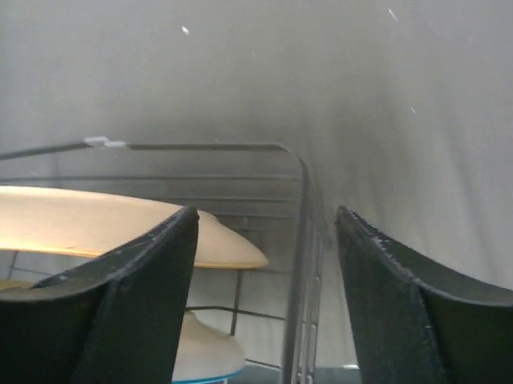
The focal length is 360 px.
Q: With respect to the gripper, is the tan plate at <15, 226> located on the left or on the right?
A: left
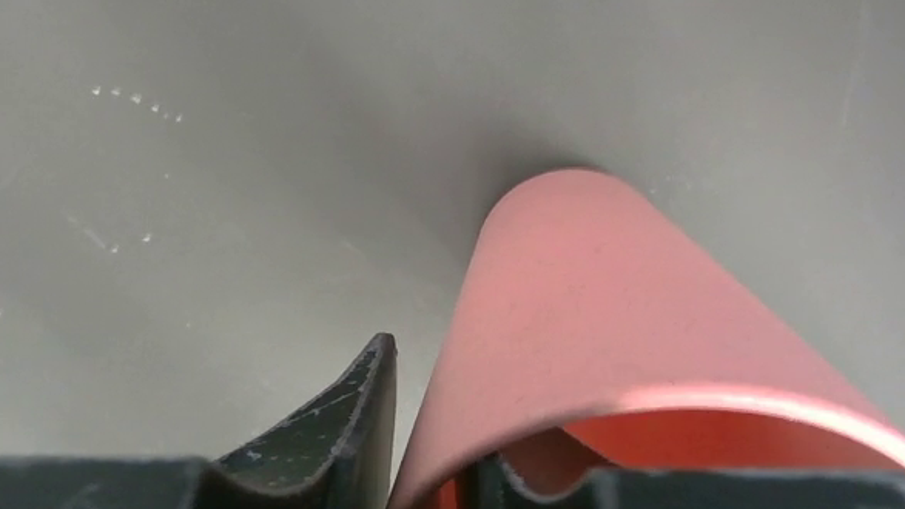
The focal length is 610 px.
Q: With respect to the gripper, is the salmon-pink cup located on the left or on the right?
A: right
